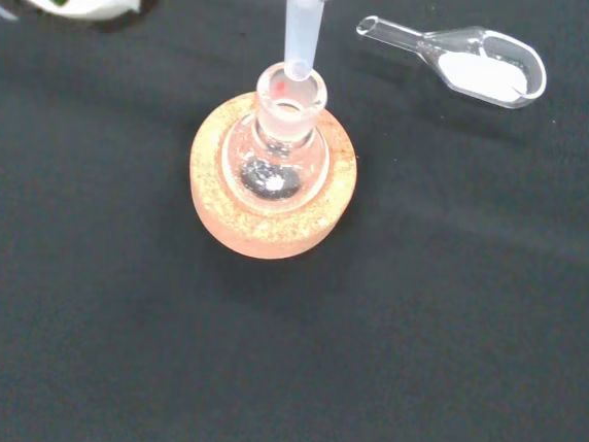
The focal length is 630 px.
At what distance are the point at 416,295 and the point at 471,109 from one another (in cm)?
11.5

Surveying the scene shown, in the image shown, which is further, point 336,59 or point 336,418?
point 336,59

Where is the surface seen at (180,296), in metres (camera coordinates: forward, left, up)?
(0.300, 0.054, -0.036)

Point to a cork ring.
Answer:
(272, 224)

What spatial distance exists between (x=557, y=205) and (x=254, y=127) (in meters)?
0.18

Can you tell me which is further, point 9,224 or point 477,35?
point 477,35

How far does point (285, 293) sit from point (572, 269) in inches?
5.99

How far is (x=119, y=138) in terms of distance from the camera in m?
0.32

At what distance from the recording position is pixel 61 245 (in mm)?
299

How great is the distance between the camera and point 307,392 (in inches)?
11.57

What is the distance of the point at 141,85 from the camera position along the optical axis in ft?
1.09

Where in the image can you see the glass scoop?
[466,57]

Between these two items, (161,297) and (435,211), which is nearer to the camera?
(161,297)

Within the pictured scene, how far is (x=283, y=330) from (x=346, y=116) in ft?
0.40

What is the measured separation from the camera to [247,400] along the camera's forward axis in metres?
0.29

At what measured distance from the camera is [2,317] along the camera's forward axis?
0.28 metres

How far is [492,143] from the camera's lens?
0.35 meters

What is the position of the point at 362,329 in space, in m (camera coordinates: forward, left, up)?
(0.307, -0.033, -0.053)

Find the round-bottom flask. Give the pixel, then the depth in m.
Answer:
(276,149), 0.268 m

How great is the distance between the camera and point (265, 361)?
0.30 m
